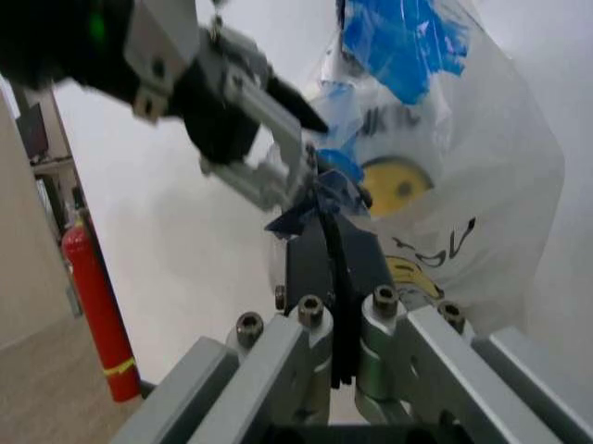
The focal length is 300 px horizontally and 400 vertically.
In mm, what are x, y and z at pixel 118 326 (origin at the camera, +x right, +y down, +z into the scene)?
(-522, 229, 889)

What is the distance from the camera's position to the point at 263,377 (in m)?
0.064

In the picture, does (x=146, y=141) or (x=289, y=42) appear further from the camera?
(x=146, y=141)

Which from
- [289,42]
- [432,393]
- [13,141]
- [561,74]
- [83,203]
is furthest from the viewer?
[13,141]

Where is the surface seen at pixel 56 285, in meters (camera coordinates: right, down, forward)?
(-1.270, 0.245, 1.596)

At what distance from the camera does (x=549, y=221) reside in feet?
1.064

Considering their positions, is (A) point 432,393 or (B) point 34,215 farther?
(B) point 34,215

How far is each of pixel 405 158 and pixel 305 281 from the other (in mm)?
306

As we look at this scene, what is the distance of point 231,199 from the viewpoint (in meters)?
0.542

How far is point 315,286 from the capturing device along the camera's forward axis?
99 mm

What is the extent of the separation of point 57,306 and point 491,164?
6.489ft

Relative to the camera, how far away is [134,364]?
909 millimetres

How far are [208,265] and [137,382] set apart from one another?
1.727 ft

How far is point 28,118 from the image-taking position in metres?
2.542

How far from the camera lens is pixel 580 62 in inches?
11.22

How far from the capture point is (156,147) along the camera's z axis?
607 millimetres

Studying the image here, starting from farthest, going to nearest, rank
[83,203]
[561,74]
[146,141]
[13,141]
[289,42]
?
1. [13,141]
2. [83,203]
3. [146,141]
4. [289,42]
5. [561,74]

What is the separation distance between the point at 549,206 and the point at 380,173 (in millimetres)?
182

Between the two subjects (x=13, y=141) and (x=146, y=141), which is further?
(x=13, y=141)

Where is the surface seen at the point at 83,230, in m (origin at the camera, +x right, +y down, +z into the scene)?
(-0.593, 0.013, 0.843)

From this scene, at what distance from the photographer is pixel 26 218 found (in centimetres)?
154.4

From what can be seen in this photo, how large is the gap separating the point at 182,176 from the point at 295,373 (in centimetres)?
56.9

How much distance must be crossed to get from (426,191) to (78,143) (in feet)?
2.670
